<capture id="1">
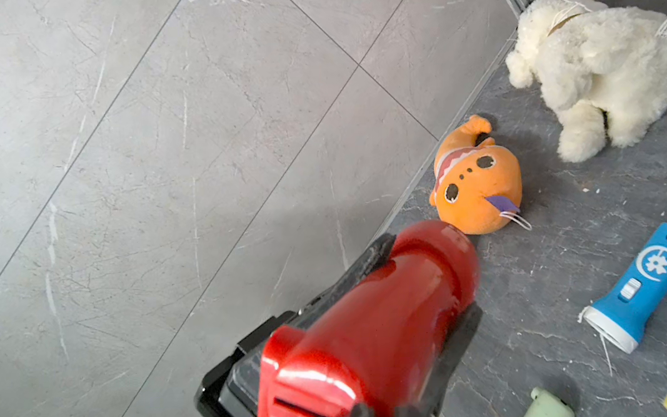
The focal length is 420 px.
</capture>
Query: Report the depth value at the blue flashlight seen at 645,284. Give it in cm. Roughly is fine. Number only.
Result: 35
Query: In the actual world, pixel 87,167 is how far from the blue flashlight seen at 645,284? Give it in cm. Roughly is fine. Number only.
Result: 67
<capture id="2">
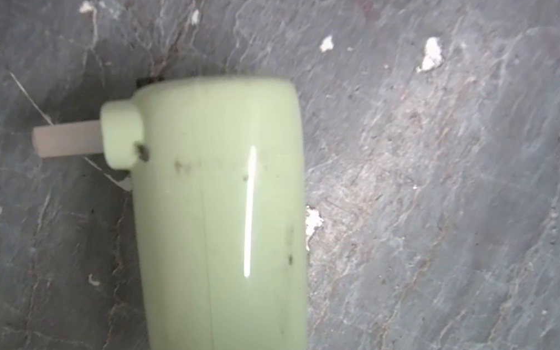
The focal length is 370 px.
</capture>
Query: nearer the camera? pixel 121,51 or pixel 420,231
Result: pixel 121,51
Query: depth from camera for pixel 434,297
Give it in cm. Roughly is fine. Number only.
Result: 12
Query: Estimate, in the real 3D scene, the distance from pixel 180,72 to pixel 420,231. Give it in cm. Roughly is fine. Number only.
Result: 8
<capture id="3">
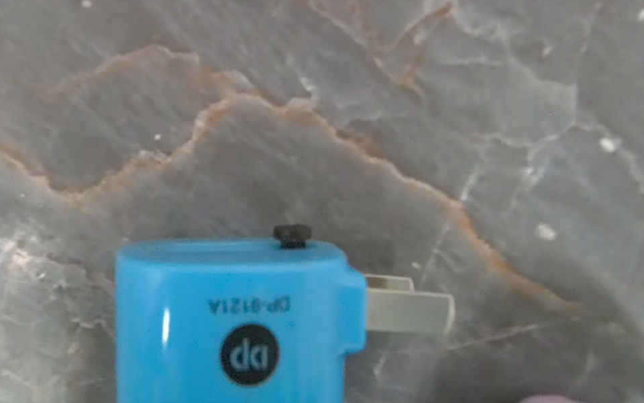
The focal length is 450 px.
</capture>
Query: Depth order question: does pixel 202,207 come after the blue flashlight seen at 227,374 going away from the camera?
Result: yes
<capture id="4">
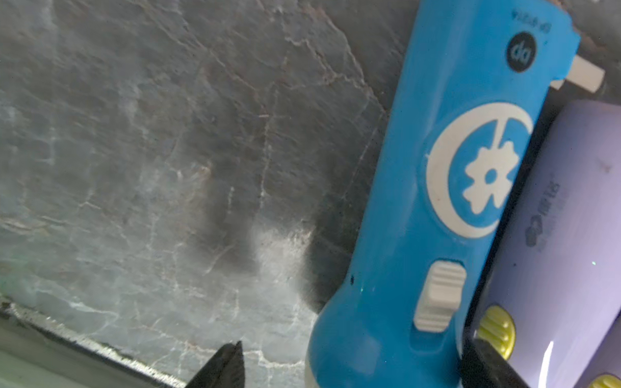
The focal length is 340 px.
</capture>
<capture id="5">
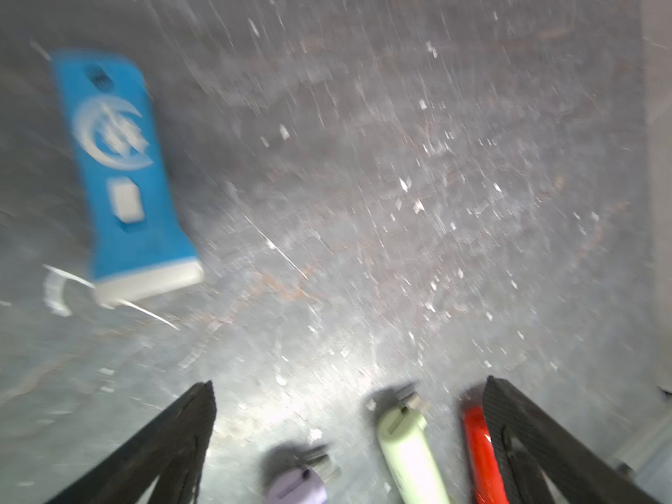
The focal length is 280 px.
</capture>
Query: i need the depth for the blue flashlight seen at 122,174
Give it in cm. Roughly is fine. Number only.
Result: 14
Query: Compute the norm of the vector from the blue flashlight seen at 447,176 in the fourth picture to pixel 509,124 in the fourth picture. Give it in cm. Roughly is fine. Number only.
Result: 2
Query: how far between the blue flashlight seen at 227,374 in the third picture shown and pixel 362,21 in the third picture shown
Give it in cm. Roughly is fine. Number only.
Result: 6
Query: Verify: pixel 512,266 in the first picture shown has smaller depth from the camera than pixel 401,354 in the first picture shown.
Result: no
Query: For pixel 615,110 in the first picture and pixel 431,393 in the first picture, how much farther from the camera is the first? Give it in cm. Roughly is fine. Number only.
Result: 29
